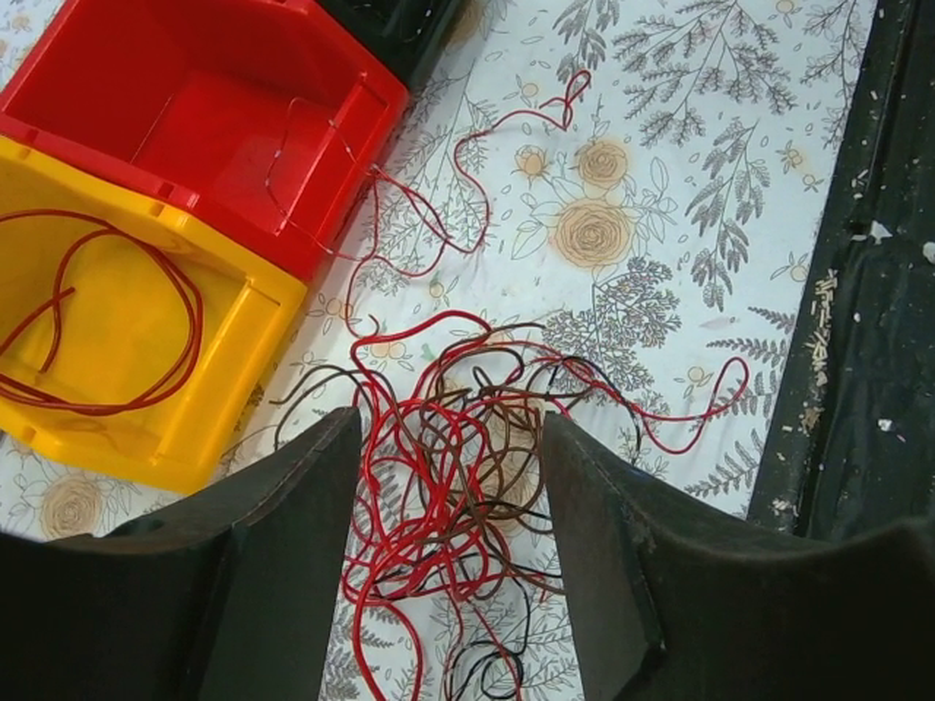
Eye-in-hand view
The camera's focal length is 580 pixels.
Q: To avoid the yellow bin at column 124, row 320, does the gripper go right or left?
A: right
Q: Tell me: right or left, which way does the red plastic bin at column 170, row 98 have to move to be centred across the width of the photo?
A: right
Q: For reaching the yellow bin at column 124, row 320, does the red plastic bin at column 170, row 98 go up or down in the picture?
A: down
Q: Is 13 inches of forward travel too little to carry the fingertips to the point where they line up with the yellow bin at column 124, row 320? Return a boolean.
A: false
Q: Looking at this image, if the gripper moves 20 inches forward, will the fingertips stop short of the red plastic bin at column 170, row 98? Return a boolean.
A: false
